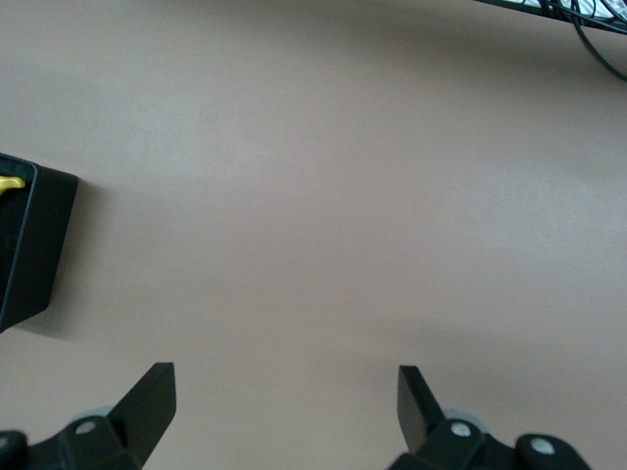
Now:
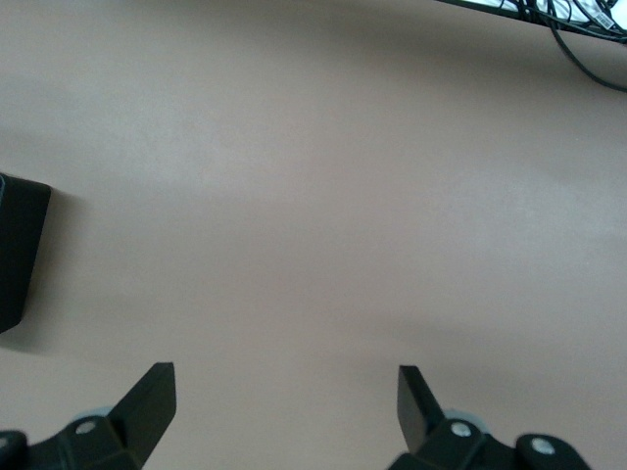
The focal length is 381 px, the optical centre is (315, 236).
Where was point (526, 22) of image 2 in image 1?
[548, 17]
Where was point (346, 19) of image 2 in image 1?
[368, 15]
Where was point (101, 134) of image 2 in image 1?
[127, 127]
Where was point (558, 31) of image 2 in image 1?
[582, 27]
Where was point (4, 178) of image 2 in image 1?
[37, 168]
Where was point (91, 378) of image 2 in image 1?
[114, 364]
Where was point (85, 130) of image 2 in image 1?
[112, 123]
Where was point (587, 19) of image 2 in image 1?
[611, 15]
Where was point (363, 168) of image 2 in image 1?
[383, 163]
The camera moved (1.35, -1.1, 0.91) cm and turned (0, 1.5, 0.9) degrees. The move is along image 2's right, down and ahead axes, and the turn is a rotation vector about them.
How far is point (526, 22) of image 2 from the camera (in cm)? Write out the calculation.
Match in image 1: (548, 17)
Lens distortion: small
With the camera's turn undone = (548, 17) rotated by (0, -1.5, -0.9) degrees = (531, 17)
Parallax in x = 531 − 526 = 5 px, too small to triangulate
Estimated depth ≈ 58.1 cm
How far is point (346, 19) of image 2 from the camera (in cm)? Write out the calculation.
Match in image 1: (368, 15)
Lens distortion: small
With the camera's turn undone = (368, 15) rotated by (0, -1.5, -0.9) degrees = (354, 15)
Parallax in x = 354 − 346 = 8 px, too small to triangulate
Estimated depth ≈ 57.3 cm
